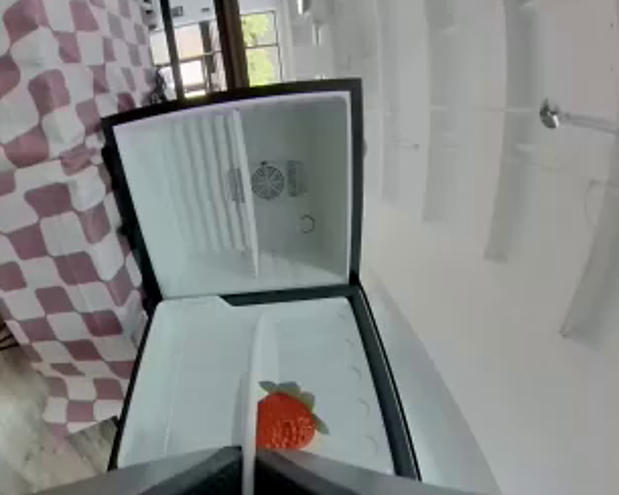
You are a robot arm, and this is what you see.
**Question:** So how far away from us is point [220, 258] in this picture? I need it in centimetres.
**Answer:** 77.3 centimetres

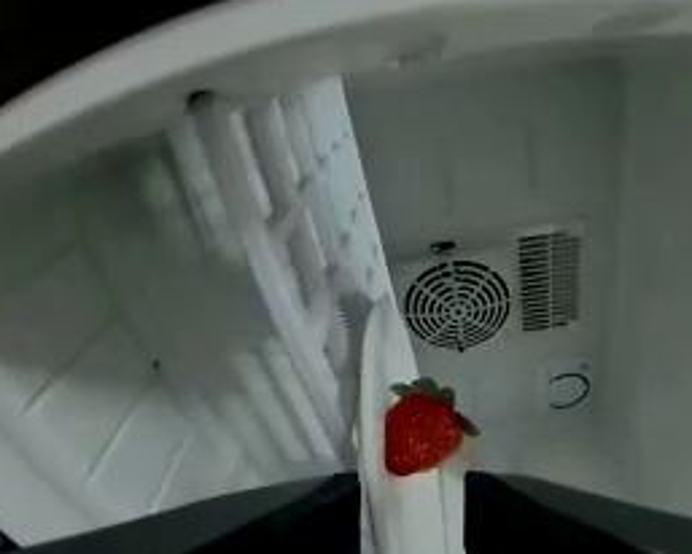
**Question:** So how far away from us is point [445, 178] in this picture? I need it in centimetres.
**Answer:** 25.2 centimetres

